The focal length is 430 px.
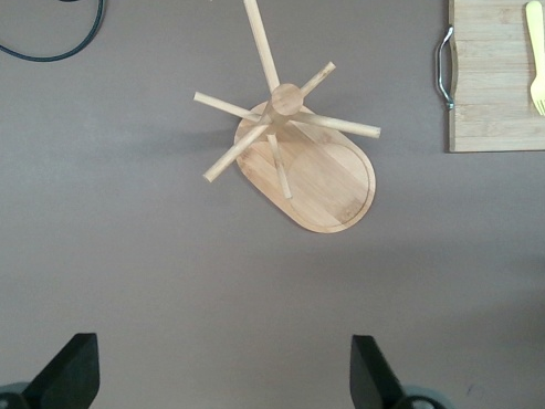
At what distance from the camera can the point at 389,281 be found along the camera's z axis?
25.29 inches

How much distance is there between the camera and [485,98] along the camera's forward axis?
2.024ft

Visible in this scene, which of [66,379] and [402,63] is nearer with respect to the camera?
[66,379]

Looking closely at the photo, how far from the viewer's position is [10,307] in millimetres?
597

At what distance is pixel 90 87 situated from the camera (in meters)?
0.585

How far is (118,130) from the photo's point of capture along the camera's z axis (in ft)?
1.944

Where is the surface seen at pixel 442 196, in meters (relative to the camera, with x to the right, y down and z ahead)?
(0.249, -0.012, 0.639)

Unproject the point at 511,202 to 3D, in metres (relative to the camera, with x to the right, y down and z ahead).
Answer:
(0.353, -0.003, 0.649)

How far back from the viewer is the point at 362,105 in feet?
2.031

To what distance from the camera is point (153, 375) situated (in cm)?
62.3

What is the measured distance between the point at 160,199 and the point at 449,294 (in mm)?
448

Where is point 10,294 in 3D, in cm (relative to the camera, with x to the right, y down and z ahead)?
(-37.7, 13.0, 59.6)

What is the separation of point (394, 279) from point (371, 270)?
3.6 centimetres

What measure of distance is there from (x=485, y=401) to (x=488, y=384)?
0.091 ft

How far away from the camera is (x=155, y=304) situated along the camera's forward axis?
0.616m

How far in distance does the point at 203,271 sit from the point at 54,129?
0.291m

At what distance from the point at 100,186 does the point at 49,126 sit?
109mm

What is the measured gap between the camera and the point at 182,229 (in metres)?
0.611

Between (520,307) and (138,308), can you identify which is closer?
(138,308)

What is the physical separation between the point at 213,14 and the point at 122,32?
13.1 centimetres

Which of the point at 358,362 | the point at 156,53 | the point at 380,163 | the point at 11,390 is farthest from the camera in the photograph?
the point at 380,163

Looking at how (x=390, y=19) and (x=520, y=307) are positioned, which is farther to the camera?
(x=520, y=307)

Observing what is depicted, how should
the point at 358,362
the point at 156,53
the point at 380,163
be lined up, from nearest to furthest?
the point at 358,362, the point at 156,53, the point at 380,163
